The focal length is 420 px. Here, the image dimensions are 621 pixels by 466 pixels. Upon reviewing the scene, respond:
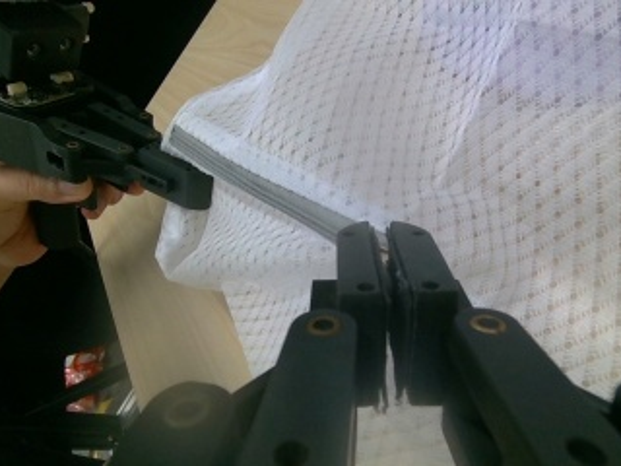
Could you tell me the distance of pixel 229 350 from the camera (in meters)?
0.238

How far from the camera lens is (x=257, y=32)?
353 millimetres

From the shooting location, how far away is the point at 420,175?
6.59 inches

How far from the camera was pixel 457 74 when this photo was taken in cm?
17.5

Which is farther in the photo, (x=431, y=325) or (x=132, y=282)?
(x=132, y=282)

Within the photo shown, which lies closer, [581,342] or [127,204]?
[581,342]

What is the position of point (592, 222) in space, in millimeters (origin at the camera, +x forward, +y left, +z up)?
(123, -87, 3)

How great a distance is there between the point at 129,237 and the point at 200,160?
0.229m

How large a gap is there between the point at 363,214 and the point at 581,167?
2.76 inches

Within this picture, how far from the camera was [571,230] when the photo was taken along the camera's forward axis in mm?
128

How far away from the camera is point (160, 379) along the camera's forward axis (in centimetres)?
27.4

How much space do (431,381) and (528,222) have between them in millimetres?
84

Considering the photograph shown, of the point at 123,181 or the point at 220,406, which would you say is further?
the point at 123,181

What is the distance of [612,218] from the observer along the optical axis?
119 mm

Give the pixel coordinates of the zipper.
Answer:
(264, 189)

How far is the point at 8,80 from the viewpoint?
190 millimetres

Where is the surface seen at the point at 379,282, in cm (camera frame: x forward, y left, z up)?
(8.2, -1.4, -1.0)

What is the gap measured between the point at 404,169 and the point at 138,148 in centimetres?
12.2
